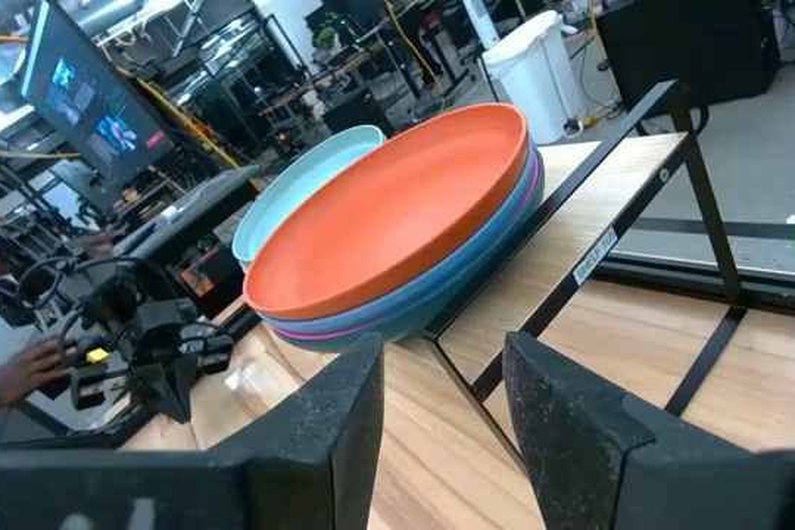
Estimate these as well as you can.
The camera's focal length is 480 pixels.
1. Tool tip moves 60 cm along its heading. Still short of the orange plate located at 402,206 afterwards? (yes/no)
No
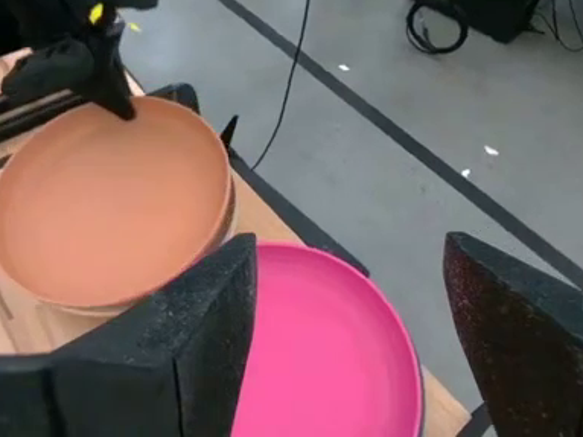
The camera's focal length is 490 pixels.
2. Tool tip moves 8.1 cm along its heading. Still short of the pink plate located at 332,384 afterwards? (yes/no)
Yes
